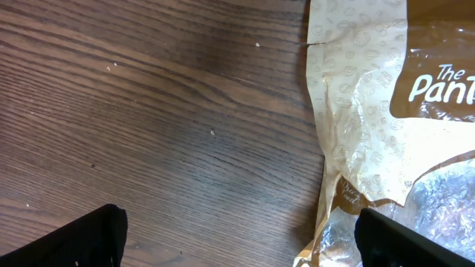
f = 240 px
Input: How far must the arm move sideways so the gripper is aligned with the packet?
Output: Right 7.3 cm.
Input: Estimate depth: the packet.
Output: 11.3 cm.
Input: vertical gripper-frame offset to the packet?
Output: Up 4.9 cm.
